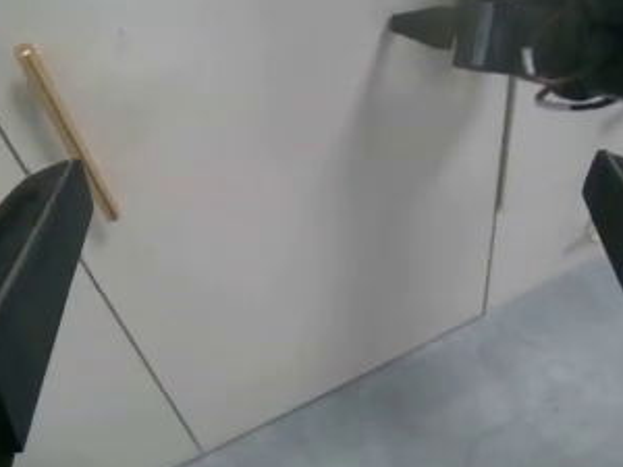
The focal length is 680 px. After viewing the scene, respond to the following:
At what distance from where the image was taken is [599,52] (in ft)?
1.187

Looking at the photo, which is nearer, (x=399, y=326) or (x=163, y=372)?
(x=163, y=372)

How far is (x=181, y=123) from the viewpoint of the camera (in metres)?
0.488

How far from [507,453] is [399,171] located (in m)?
0.485

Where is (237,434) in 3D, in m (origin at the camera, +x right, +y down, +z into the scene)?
(-0.098, 0.265, 0.901)

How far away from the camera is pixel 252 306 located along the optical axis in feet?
2.278

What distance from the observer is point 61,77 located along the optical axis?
1.377 feet

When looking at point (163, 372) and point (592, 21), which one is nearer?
point (592, 21)

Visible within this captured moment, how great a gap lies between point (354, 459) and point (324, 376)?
0.138 m

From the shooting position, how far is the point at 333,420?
0.970 meters

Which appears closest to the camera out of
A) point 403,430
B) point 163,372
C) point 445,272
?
point 163,372

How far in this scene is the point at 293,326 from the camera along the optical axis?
29.98 inches

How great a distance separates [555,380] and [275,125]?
0.650 m

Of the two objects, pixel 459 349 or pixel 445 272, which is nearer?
pixel 445 272

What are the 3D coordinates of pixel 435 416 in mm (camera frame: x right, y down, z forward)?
(172, 254, 959)

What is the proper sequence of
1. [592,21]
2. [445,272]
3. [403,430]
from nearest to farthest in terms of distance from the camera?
1. [592,21]
2. [445,272]
3. [403,430]

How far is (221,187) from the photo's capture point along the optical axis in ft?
1.818

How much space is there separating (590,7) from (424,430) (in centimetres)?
71.4

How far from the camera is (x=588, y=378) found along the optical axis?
3.193 ft

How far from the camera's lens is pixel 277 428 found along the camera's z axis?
968 millimetres

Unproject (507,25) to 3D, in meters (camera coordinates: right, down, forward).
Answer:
(0.121, -0.129, 0.417)

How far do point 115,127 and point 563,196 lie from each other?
56.2cm

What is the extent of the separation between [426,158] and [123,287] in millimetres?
304
